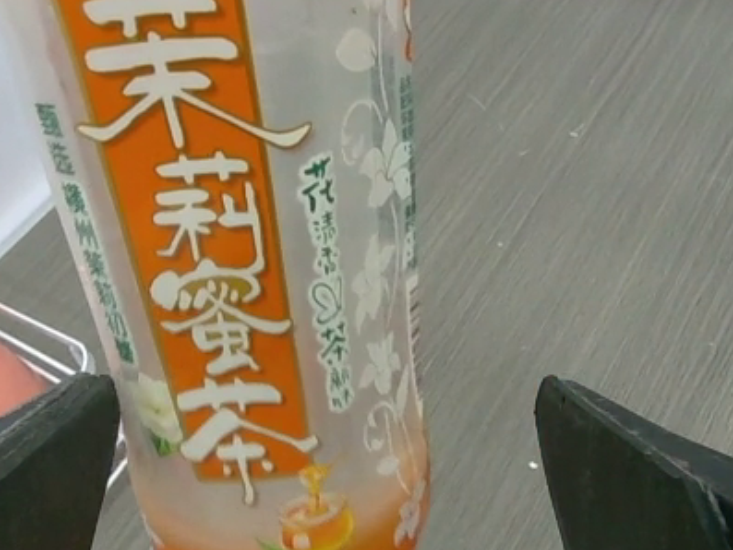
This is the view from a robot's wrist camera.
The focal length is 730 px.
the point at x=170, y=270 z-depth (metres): 0.106
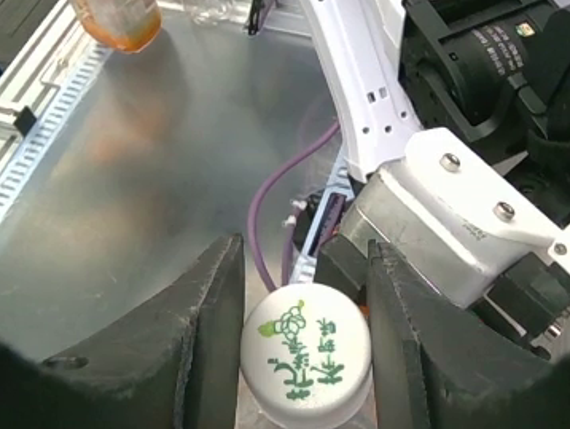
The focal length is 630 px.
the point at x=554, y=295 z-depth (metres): 0.148
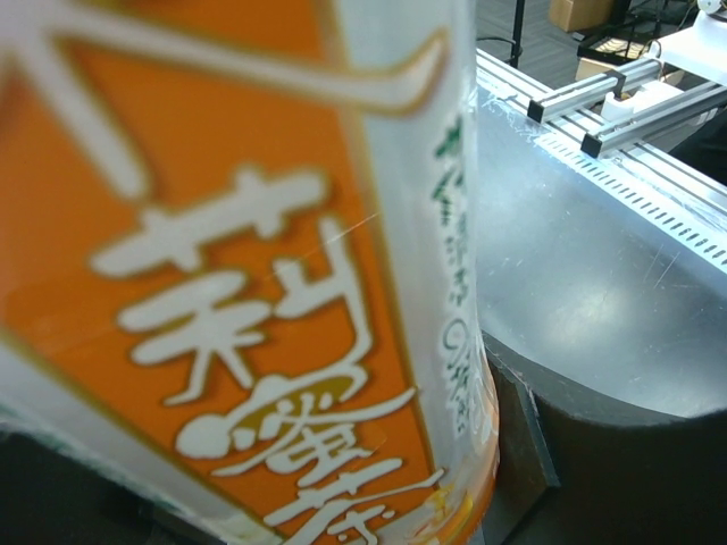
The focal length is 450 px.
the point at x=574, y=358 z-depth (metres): 0.428
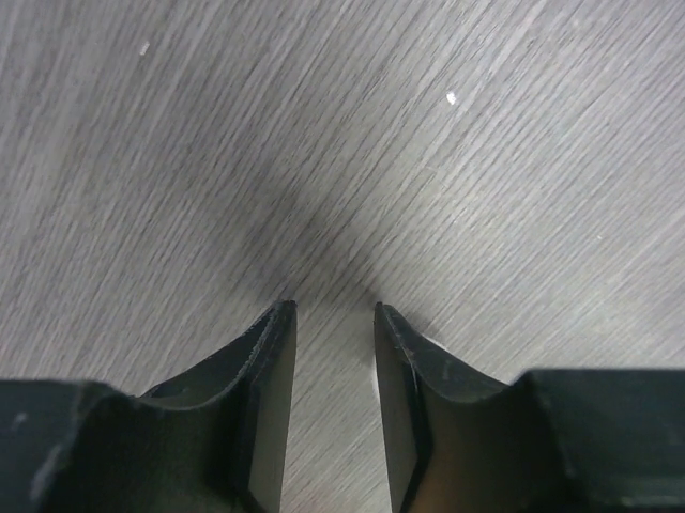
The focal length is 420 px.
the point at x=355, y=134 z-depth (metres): 0.130
